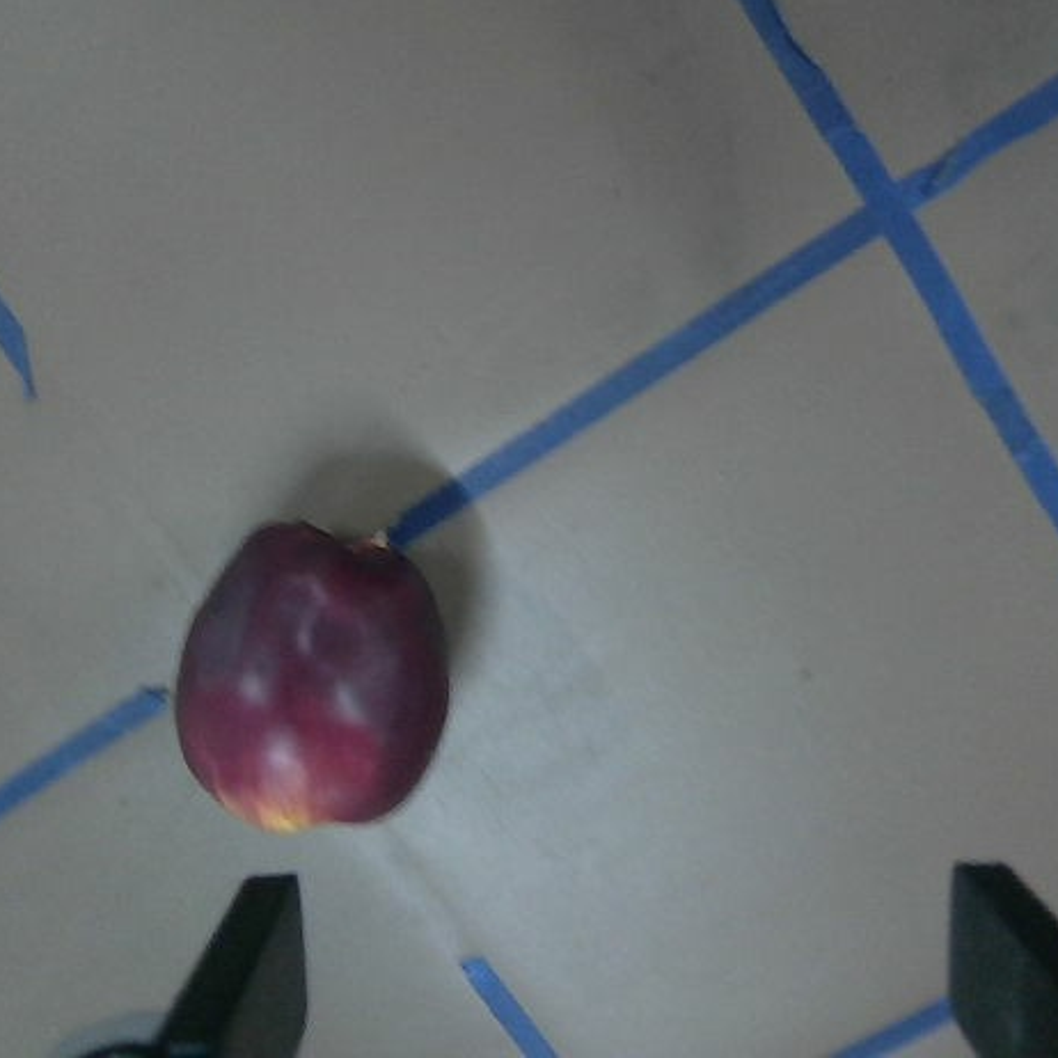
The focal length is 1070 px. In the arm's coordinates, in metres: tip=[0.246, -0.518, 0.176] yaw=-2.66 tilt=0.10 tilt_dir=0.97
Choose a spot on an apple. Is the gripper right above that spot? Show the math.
Apple: pixel (314, 662)
Spot straight below the gripper: (629, 598)
Offset right in the image ≈ -0.084 m
Offset up in the image ≈ -0.003 m
Image right, in the arm's axes = (cos(yaw), sin(yaw)) = (cos(-2.66), sin(-2.66)) = (-0.886, -0.463)
Image up, in the arm's axes = (-sin(yaw), cos(yaw)) = (0.463, -0.886)
Move = offset right × image right + offset up × image up = -0.084 × (-0.886, -0.463) + (-0.003) × (0.463, -0.886) = (0.073, 0.042) m
Goal = tip + move = (0.246, -0.518) + (0.073, 0.042) = (0.319, -0.476) m
Distance to move = √(0.073² + 0.042²) = 0.084 m
Lined up (within 0.02 m)? 0.084 ≥ 0.02, so no
